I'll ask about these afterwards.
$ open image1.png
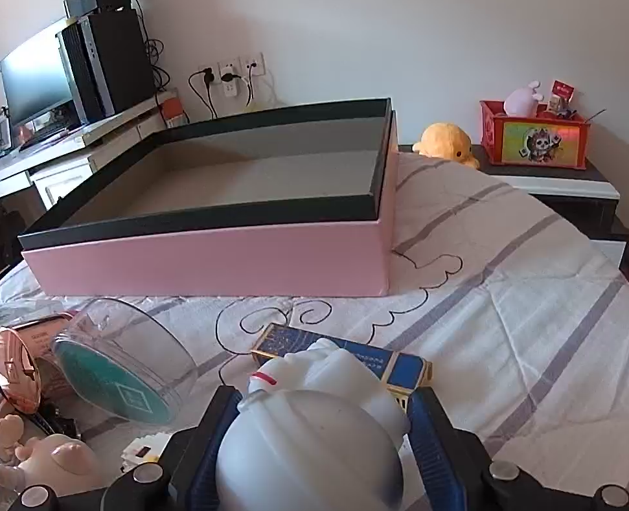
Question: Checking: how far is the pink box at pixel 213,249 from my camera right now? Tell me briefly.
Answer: Close to 8.6 inches.

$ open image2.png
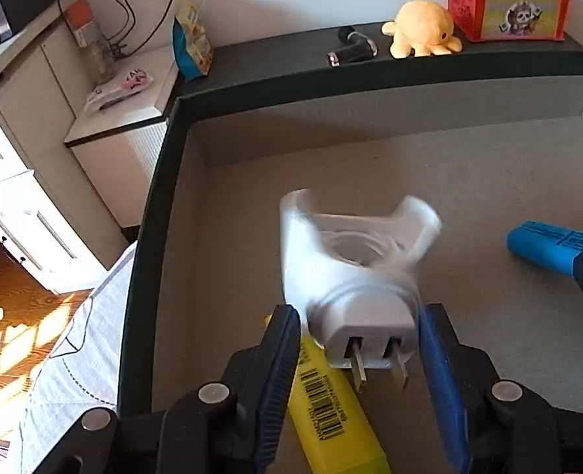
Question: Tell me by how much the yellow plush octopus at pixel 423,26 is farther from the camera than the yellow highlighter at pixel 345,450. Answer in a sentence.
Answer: The yellow plush octopus at pixel 423,26 is 27.3 inches farther back.

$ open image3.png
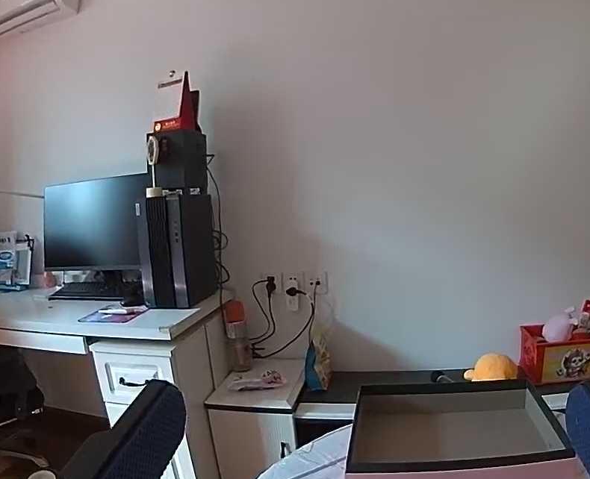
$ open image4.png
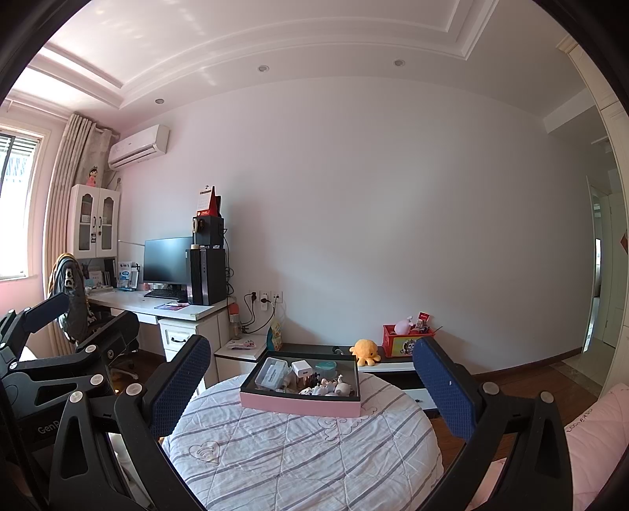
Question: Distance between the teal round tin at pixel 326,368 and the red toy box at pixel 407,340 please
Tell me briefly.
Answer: About 38.3 inches apart.

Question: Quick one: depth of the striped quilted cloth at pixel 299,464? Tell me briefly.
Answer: It's 12.7 inches away.

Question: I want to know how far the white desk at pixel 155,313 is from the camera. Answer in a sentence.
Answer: The camera is 49.8 inches from the white desk at pixel 155,313.

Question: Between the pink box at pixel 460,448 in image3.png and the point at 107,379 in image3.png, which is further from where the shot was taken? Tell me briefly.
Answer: The point at 107,379 in image3.png, I'd say.

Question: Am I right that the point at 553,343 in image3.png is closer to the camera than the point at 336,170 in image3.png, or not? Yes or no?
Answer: Yes.

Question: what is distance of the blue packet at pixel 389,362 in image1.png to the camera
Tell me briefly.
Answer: It's roughly 6.1 inches from the lens.

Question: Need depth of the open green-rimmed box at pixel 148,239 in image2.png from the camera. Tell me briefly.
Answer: 6.3 inches from the camera.

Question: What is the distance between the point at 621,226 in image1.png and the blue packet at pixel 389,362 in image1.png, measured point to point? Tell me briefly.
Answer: The distance is about 47.9 inches.

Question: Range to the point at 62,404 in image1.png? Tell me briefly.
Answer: 7.0 inches, roughly.

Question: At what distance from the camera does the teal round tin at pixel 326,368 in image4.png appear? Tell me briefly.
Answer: I'd estimate 25.5 inches.

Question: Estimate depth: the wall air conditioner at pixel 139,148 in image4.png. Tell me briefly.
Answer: 65.4 inches.

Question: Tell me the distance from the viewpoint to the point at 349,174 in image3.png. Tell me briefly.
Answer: Estimated at 65.0 inches.

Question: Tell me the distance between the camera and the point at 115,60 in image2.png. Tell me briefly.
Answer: Roughly 42.7 inches from the viewpoint.

